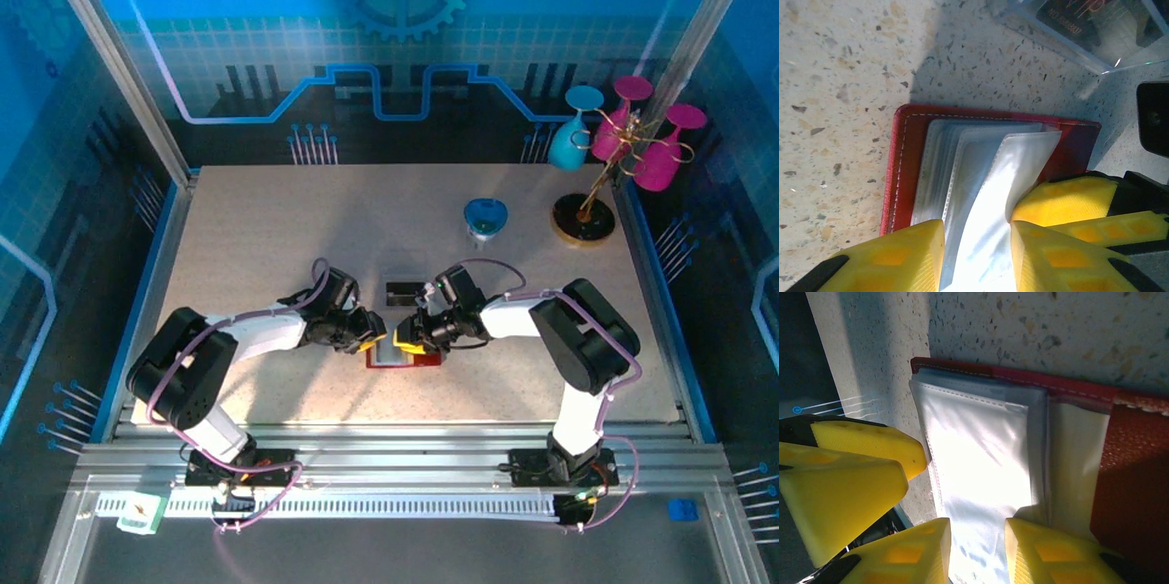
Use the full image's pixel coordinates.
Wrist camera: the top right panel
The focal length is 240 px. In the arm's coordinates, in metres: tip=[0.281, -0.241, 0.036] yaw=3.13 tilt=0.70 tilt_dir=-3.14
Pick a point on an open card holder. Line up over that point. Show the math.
Open card holder: at (901, 158)
Going straight down, the gripper lands at: (957, 213)
Gap right in the picture ≈ -0.017 m
Gap up in the picture ≈ 0.030 m
Picture right, in the arm's axes = (cos(yaw), sin(yaw)) = (cos(3.13), sin(3.13)) = (-1.000, 0.012)
Picture up, in the arm's axes = (-sin(yaw), cos(yaw)) = (-0.012, -1.000)
Move = gap right × picture right + gap up × picture up = -0.017 × (-1.000, 0.012) + 0.030 × (-0.012, -1.000) = (0.017, -0.030) m
New position = tip + move = (0.281, -0.241) + (0.017, -0.030) = (0.298, -0.271) m
Length of the move = √(0.017² + (-0.030)²) = 0.034 m
Lined up already (within 0.02 m)? 0.034 ≥ 0.02, so no
